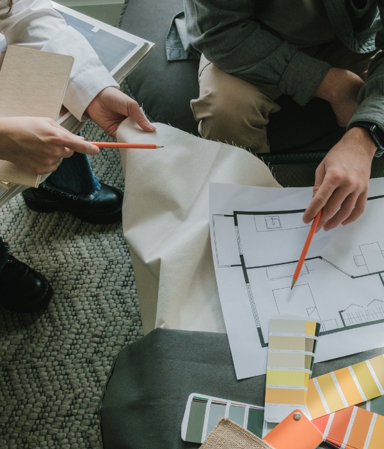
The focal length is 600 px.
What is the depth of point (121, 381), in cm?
86.7
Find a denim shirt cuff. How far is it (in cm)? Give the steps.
Location: (303, 77)
Edges: (290, 95), (315, 59)
Span in the image = sqrt((315 - 290)^2 + (95 - 59)^2) = 44 px
Actual span: about 7.7 cm
Depth = focal length * actual span / span in the image = 600 * 7.7 / 44 = 105.0 cm
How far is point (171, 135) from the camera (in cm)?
97.6
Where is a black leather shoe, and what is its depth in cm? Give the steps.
Location: (79, 208)
Edges: (24, 197), (121, 208)
Span in the image = sqrt((121 - 24)^2 + (208 - 197)^2) = 98 px
Actual span: about 23.6 cm
Depth = focal length * actual span / span in the image = 600 * 23.6 / 98 = 144.5 cm
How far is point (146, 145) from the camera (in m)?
0.94
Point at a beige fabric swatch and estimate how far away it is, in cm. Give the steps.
Location: (178, 222)
Edges: (175, 328), (178, 129)
Span in the image = sqrt((178 - 175)^2 + (328 - 129)^2) = 199 px
Actual span: about 31.3 cm
Depth = focal length * actual span / span in the image = 600 * 31.3 / 199 = 94.4 cm
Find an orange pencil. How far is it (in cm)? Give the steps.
Location: (305, 249)
Edges: (291, 289), (320, 209)
Span in the image = sqrt((320 - 291)^2 + (289 - 209)^2) = 85 px
Actual span: about 12.9 cm
Depth = focal length * actual span / span in the image = 600 * 12.9 / 85 = 91.1 cm
